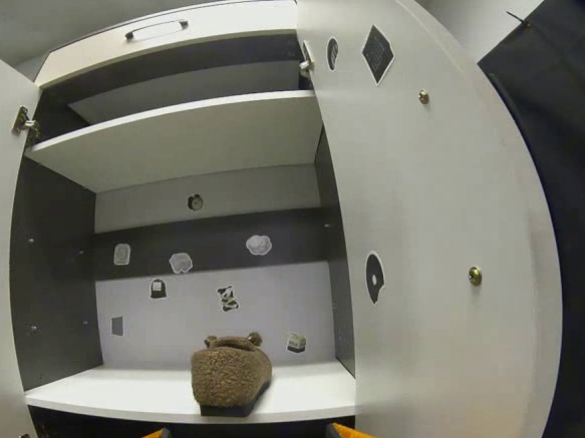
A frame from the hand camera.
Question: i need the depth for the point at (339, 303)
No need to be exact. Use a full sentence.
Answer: The range from the camera to the point at (339, 303) is 56 centimeters.

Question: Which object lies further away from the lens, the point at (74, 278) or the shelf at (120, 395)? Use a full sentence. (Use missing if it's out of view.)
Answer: Comparing the shelf at (120, 395) and the point at (74, 278), the more distant object is the point at (74, 278).

